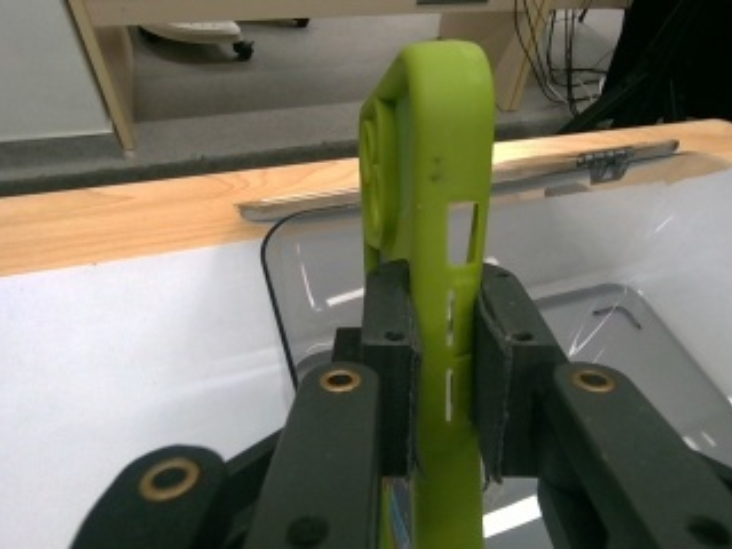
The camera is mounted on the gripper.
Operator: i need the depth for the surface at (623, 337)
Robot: 282 mm.
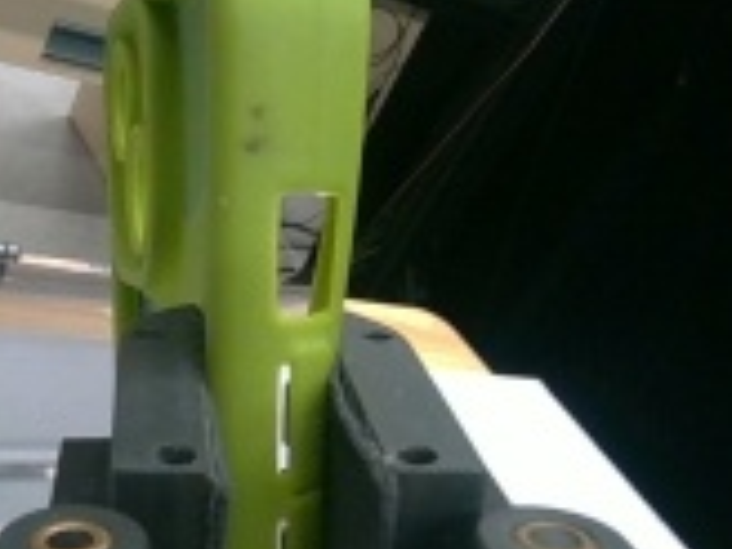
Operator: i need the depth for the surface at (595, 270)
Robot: 1615 mm.
